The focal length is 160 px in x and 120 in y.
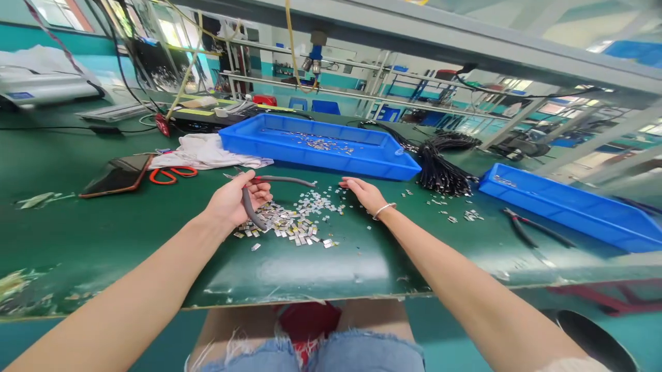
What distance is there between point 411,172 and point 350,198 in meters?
0.225

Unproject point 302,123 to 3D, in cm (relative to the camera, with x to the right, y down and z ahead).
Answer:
(-9.3, -34.9, 68.7)

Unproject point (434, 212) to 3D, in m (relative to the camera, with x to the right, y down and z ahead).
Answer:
(0.277, 0.091, 0.410)

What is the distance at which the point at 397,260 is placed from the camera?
0.286 m

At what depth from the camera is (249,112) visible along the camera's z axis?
833 mm

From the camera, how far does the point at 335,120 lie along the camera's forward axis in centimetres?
97.6

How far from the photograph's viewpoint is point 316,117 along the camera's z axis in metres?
0.970

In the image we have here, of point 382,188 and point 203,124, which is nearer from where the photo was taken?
point 382,188

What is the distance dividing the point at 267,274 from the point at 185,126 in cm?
65.5

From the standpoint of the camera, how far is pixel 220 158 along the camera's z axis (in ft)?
1.366

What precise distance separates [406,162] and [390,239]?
33.5 centimetres

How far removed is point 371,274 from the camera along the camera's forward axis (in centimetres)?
25.7

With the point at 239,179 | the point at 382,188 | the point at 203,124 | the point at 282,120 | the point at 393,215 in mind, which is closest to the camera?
the point at 239,179

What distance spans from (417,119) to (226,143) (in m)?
4.891

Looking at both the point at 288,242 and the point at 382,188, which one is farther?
the point at 382,188

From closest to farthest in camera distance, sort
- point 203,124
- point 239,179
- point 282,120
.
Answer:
point 239,179
point 203,124
point 282,120

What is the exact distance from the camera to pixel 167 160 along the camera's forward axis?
0.385 m

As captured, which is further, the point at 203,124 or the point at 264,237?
the point at 203,124

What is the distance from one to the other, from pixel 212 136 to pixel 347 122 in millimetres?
776

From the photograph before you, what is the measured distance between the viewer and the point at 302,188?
1.350ft

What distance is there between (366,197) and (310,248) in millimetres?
164

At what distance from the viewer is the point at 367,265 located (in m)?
0.267

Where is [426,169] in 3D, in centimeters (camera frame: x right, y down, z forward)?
(35.3, -7.3, 56.3)
